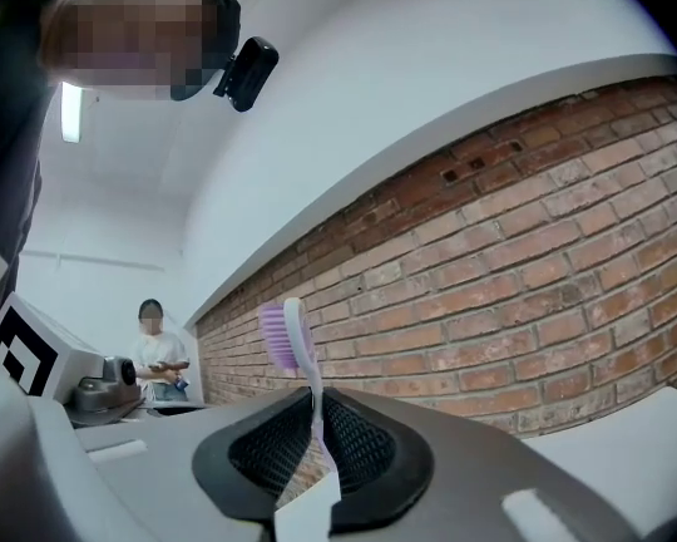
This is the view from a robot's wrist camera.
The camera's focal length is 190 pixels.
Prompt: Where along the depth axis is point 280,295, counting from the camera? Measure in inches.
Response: Close to 29.4 inches.

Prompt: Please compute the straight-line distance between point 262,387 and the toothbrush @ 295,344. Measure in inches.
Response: approx 34.8 inches

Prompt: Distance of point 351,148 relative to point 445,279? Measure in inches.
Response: About 15.0 inches, straight-line.

